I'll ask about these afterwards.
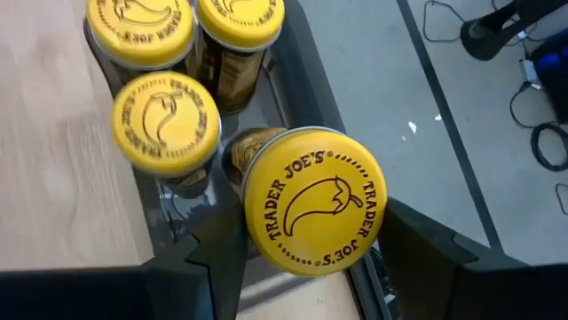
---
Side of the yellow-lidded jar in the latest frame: left.
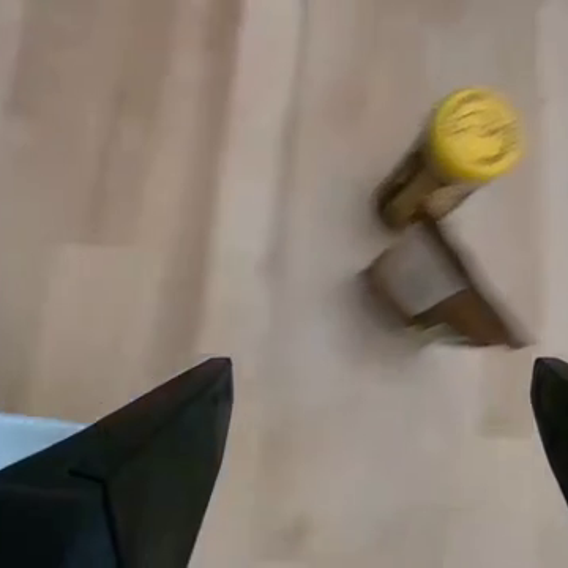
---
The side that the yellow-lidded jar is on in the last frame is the right.
